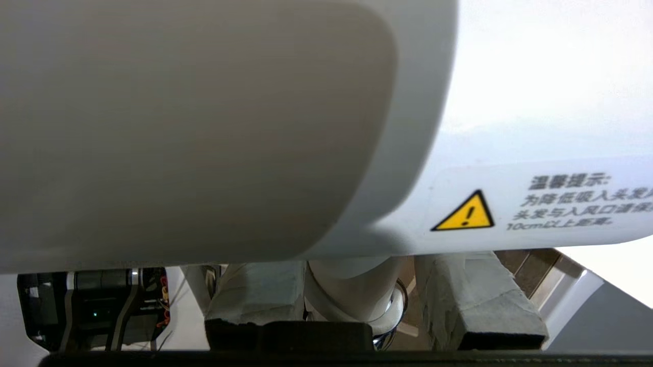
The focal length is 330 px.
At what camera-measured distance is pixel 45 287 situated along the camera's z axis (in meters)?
0.74

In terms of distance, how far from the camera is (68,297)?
0.75 metres

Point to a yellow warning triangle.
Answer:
(463, 213)

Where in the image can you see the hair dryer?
(230, 127)
